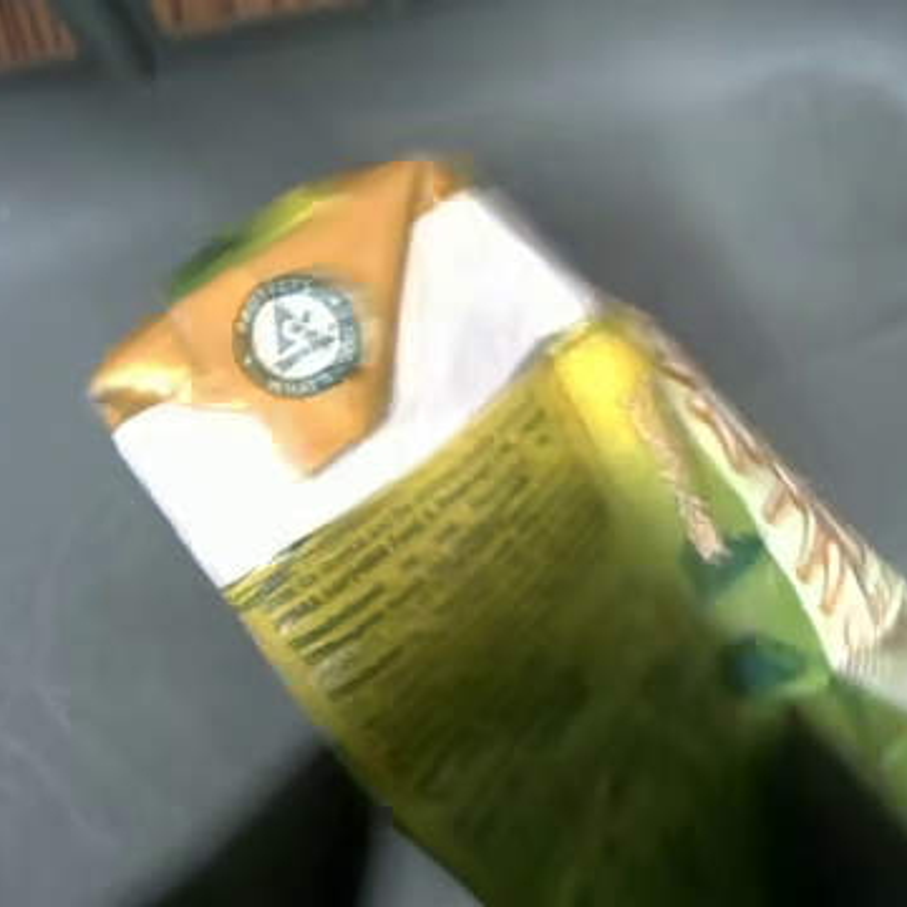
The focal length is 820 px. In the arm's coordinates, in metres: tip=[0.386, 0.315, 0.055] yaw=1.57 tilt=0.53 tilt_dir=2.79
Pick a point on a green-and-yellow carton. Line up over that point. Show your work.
Green-and-yellow carton: pixel (580, 583)
Going straight down, the gripper lands at: (549, 744)
Gap right in the picture ~ -0.002 m
Gap up in the picture ~ 0.022 m
Picture right, in the arm's axes = (cos(yaw), sin(yaw)) = (cos(1.57), sin(1.57)) = (0.001, 1.000)
Picture up, in the arm's axes = (-sin(yaw), cos(yaw)) = (-1.000, 0.001)
Move = gap right * picture right + gap up * picture up = -0.002 * (0.001, 1.000) + 0.022 * (-1.000, 0.001) = (-0.022, -0.002) m
Target = tip + move = (0.386, 0.315) + (-0.022, -0.002) = (0.364, 0.313) m
Length of the move = sqrt((-0.022)**2 + (-0.002)**2) = 0.022 m
Lined up already (within 0.02 m)? 0.022 >= 0.02, so no
